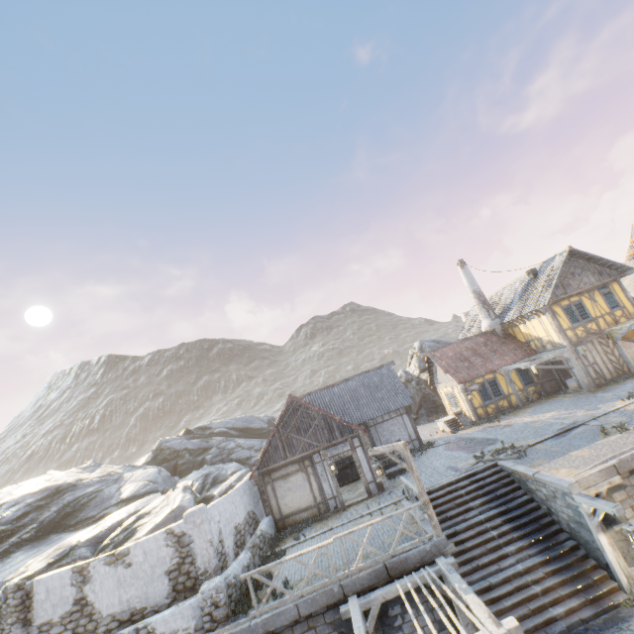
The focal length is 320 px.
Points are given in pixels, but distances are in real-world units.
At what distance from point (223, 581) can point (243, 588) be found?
55.1 inches

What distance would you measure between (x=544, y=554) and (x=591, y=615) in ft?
5.69

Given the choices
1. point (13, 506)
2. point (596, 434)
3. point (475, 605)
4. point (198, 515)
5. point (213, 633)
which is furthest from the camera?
point (13, 506)

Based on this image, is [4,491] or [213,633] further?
[4,491]

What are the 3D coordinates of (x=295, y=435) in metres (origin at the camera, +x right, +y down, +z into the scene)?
(-1.08, 6.02, 16.11)

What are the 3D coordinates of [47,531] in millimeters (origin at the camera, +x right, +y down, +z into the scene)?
(-15647, 12432, 18375)

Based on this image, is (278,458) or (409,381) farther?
(409,381)

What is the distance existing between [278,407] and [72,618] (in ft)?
202

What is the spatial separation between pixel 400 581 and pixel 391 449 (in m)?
3.54

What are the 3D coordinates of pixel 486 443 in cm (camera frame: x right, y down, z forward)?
(930, 691, 1734)

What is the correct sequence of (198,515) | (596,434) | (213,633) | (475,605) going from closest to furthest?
(475,605), (213,633), (198,515), (596,434)

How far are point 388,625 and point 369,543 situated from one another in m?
2.27

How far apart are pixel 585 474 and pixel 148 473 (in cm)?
2694

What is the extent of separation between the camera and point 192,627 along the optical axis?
9500 millimetres

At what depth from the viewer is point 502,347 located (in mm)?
24375

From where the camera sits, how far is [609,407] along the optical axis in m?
15.8

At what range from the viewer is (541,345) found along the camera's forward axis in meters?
22.5

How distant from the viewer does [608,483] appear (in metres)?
10.3

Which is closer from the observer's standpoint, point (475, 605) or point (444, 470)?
point (475, 605)

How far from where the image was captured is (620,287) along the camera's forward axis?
2150 centimetres

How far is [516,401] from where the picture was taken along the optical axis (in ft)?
73.7

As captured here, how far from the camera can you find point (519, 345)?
23984 mm

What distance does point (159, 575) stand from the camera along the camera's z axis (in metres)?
10.6
